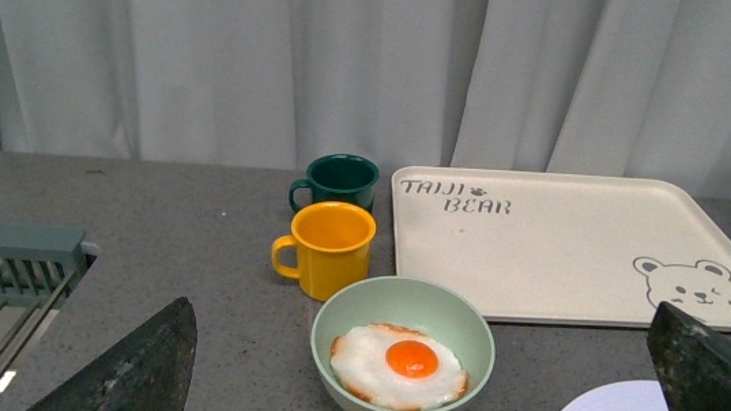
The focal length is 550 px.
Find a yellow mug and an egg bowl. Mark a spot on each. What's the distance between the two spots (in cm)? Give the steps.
Yellow mug: pixel (331, 237), depth ≈ 52.8 cm
Egg bowl: pixel (418, 305), depth ≈ 45.9 cm
Gap across the image ≈ 9.5 cm
Depth gap = 52.8 − 45.9 = 6.9 cm
Total distance = √(gap across the image² + depth gap²) = √(9.5² + 6.9²) = 11.7 cm
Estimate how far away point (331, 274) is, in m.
0.488
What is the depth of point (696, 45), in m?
0.616
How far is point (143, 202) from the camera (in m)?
0.645
